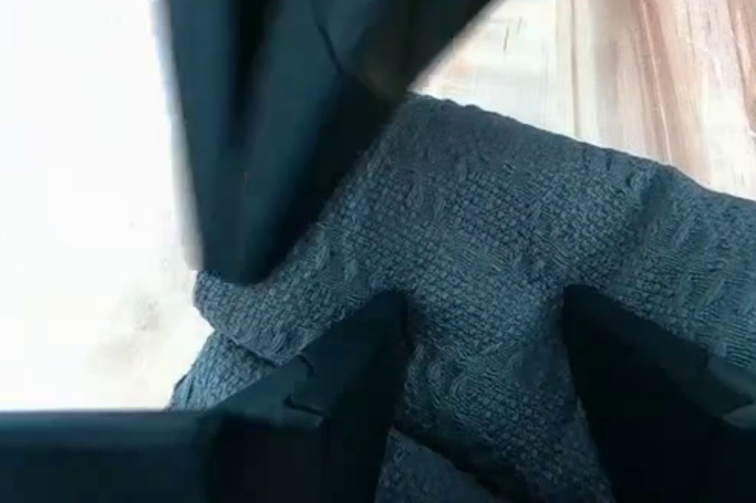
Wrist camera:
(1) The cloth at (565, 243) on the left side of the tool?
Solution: No
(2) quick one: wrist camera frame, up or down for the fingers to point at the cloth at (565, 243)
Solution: up
